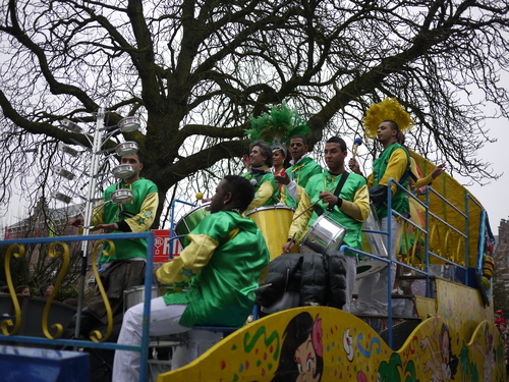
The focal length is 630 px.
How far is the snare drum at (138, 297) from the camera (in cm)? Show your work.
Edge pixels: (123, 305), (161, 288)
Real span: about 25.5 cm
Span in pixels = sqrt((161 - 123)^2 + (305 - 288)^2) = 42 px
Depth = focal length * real span / span in pixels = 630 * 25.5 / 42 = 382.5 cm
